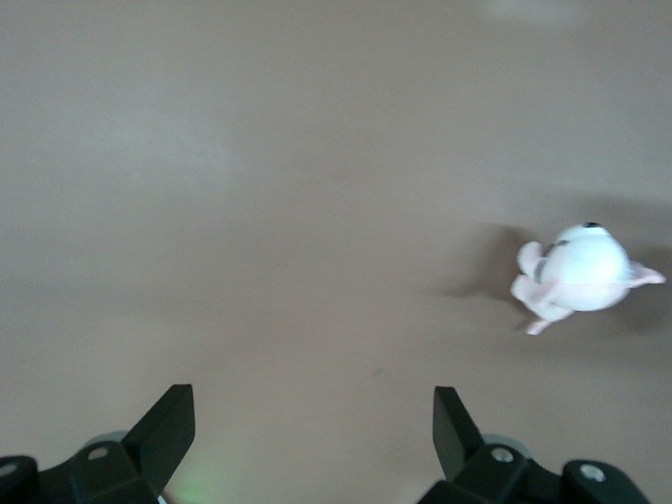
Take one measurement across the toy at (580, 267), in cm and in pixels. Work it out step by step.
Real span ≈ 10.7 cm
Edge pixels: (566, 229), (597, 308)
Span in the image = √((597 - 566)² + (308 - 229)²) = 85 px
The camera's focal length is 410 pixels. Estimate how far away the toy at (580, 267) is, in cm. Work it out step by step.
Depth = focal length × real span / span in the image = 410 × 10.7 / 85 = 51.6 cm
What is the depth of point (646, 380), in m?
0.683
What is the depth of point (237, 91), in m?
0.616
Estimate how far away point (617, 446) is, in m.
0.697
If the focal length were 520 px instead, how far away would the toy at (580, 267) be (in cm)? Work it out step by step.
Depth = focal length × real span / span in the image = 520 × 10.7 / 85 = 65.5 cm
